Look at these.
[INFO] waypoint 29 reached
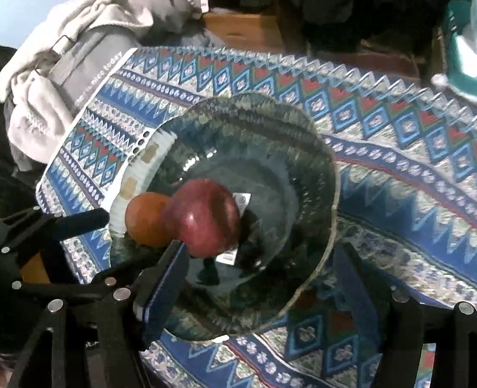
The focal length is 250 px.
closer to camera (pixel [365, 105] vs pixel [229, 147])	Pixel [365, 105].
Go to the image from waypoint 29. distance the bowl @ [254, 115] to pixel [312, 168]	9.5cm.
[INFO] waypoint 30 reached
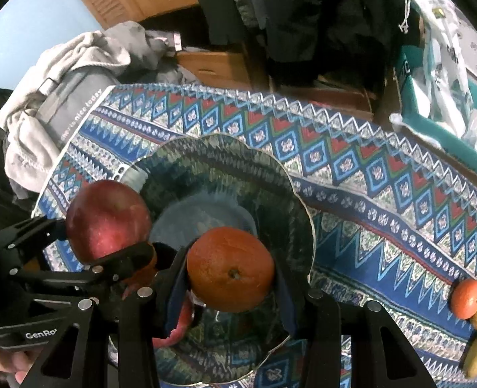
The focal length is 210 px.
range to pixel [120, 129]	32.6cm.
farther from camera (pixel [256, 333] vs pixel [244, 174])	Pixel [244, 174].
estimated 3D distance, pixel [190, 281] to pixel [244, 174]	15.2cm.
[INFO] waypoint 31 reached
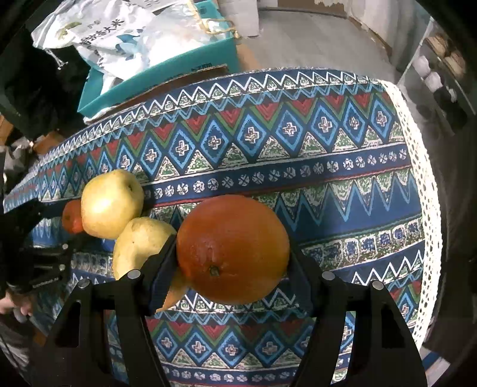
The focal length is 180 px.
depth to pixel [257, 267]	8.4cm.
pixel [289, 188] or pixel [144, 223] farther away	Pixel [289, 188].
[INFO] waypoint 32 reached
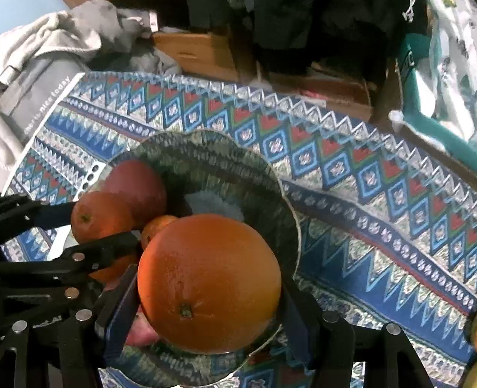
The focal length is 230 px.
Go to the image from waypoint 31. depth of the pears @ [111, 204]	13.2cm.
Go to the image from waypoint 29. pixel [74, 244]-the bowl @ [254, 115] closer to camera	The bowl @ [254, 115].
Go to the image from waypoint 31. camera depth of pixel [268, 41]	69.1cm.
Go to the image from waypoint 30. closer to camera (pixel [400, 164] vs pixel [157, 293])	Pixel [157, 293].
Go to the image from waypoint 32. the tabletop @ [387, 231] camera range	18.0cm.
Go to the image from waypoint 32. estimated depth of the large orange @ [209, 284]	8.1cm.
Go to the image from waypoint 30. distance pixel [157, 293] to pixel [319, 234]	14.6cm.
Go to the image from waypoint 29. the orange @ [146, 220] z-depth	22.5cm.
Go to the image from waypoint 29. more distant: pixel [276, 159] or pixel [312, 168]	Pixel [276, 159].
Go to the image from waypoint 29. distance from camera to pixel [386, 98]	21.6cm.
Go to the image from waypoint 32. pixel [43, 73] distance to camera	31.9cm.
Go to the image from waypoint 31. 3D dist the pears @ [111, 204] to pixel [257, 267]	12.6cm.
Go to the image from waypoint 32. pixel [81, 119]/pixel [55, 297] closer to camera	Pixel [55, 297].
